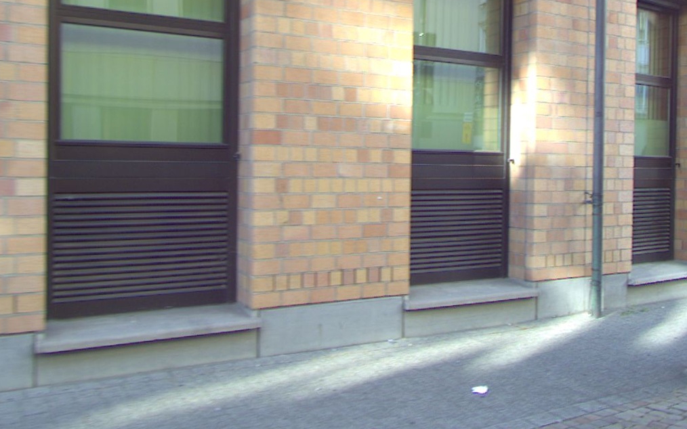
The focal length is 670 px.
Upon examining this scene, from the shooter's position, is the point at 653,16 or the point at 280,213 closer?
the point at 280,213

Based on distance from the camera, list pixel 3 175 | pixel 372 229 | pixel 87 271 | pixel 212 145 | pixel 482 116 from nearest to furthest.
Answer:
1. pixel 3 175
2. pixel 87 271
3. pixel 212 145
4. pixel 372 229
5. pixel 482 116

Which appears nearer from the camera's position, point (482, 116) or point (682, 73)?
point (482, 116)

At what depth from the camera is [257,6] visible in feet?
16.8

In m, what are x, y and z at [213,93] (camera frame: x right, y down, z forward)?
(-1.11, -1.00, 5.64)

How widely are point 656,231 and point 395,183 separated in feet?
14.4

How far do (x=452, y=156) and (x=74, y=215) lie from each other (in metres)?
3.60

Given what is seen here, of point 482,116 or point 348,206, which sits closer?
point 348,206

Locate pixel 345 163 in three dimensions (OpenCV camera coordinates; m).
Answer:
(0.02, -0.42, 5.63)

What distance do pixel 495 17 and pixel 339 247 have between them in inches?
121

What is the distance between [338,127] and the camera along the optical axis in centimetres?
556

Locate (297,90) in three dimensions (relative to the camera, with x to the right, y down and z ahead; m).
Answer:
(-0.37, -0.97, 5.35)

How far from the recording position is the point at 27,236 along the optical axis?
448 centimetres

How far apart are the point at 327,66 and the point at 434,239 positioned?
6.85 feet

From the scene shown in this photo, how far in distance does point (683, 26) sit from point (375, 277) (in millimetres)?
5428

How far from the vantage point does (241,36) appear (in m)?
5.27

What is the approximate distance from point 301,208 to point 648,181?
511cm

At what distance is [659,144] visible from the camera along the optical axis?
28.3 ft

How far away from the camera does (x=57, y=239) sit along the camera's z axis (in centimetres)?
491

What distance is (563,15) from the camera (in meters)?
6.71

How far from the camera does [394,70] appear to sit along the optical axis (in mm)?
5791

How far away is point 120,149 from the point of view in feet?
16.8

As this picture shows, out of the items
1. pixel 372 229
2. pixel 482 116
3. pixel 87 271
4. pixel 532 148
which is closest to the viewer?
pixel 87 271
